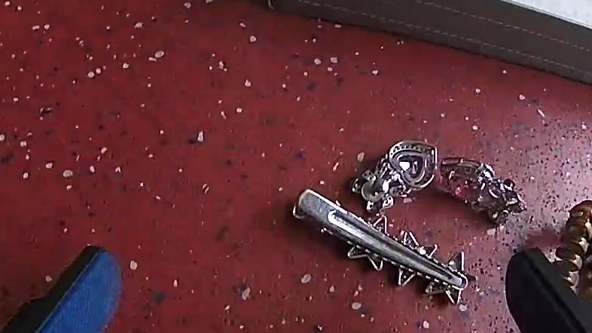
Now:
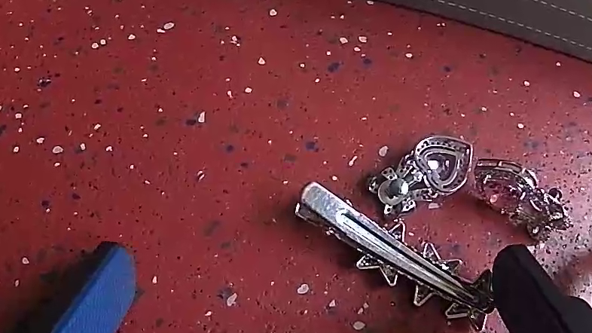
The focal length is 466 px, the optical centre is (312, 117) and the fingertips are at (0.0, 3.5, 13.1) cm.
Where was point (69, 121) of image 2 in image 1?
[76, 146]
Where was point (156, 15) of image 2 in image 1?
[146, 44]
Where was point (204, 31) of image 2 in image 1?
[192, 58]
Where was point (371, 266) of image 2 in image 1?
[360, 255]
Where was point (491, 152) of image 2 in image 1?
[452, 151]
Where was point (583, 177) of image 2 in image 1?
[532, 168]
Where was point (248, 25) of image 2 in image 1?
[232, 51]
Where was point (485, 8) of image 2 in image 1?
[439, 27]
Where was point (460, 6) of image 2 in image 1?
[417, 26]
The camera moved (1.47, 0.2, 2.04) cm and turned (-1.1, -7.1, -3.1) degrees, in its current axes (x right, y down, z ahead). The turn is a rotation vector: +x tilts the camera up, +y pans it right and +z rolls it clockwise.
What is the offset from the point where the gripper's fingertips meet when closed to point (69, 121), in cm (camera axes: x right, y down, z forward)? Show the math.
Same point in image 1: (76, 146)
Lens distortion: noticeable, but triangulation still works here
With the camera's turn undone = (76, 146) rotated by (1.1, 7.1, 3.1) degrees = (144, 125)
Disparity in x = 144 − 69 = 75 px
Pixels from centre = 144 − 312 = -168 px
Depth = (focal length × move right − pixels from centre × move ahead) ÷ disparity = (466 × 1.47 − (-168) × 2.04) ÷ 75 = (685.02 − (-342.72)) ÷ 75 = 1027.74 ÷ 75 = 13.7 cm
Right of the camera ≈ -7.9 cm
Down from the camera ≈ 0.1 cm
Offset = (right, down, depth) − fingertips = (-7.9, 0.1, 13.7) − (0.0, 3.5, 13.1) = (-7.9, -3.4, 0.6) cm
Between the fingers? no
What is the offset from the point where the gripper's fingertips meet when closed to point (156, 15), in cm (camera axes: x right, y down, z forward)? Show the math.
Same point in image 1: (146, 44)
Lens distortion: small
With the camera's turn undone = (146, 44) rotated by (1.1, 7.1, 3.1) degrees = (212, 30)
Disparity in x = 212 − 156 = 56 px
Pixels from centre = 212 − 312 = -100 px
Depth = (focal length × move right − pixels from centre × move ahead) ÷ disparity = (466 × 1.47 − (-100) × 2.04) ÷ 56 = (685.02 − (-204)) ÷ 56 = 889.02 ÷ 56 = 15.9 cm
Right of the camera ≈ -5.6 cm
Down from the camera ≈ -3.7 cm
Offset = (right, down, depth) − fingertips = (-5.6, -3.7, 15.9) − (0.0, 3.5, 13.1) = (-5.6, -7.2, 2.8) cm
Between the fingers? no
